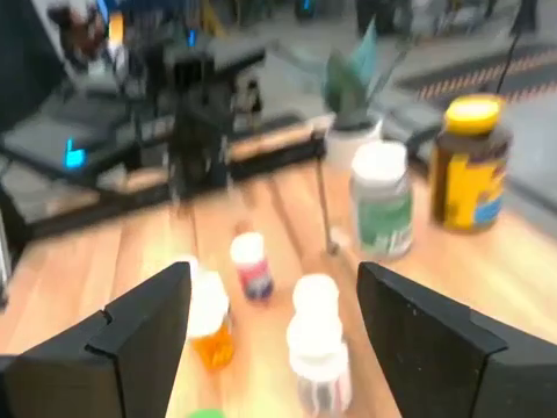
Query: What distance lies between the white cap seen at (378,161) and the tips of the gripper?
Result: It measures 298 millimeters.
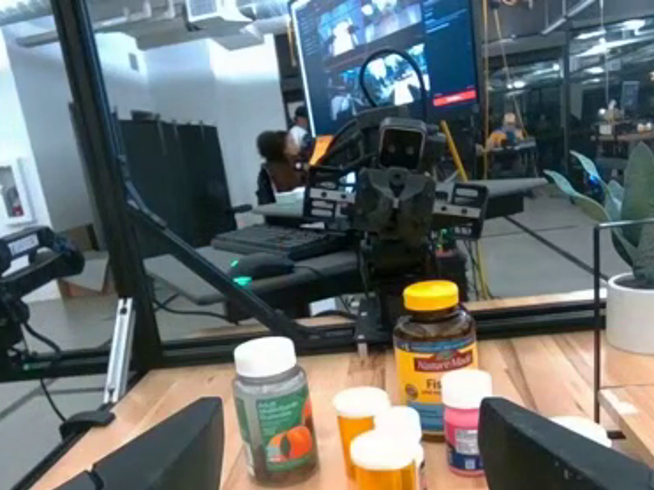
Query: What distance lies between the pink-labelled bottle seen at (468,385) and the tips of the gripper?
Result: It measures 350 millimeters.
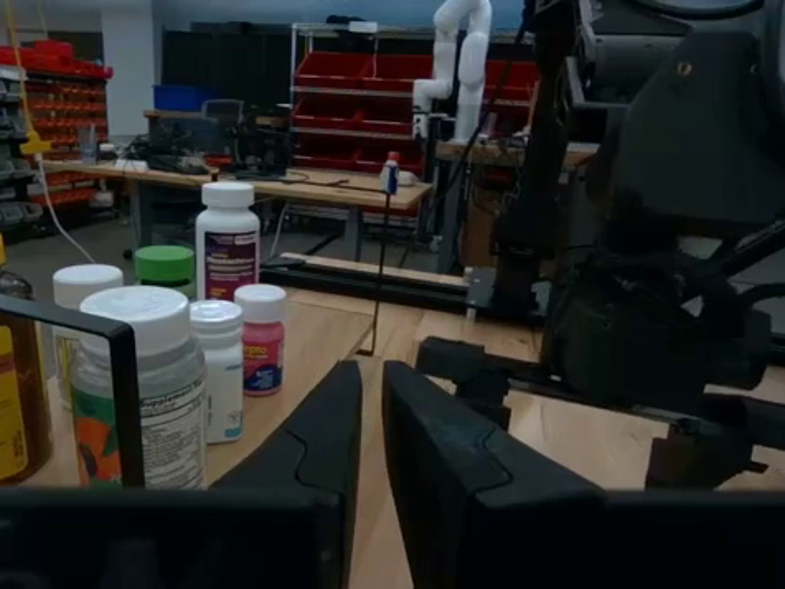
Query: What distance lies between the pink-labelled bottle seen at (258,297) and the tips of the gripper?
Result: It measures 288 millimeters.
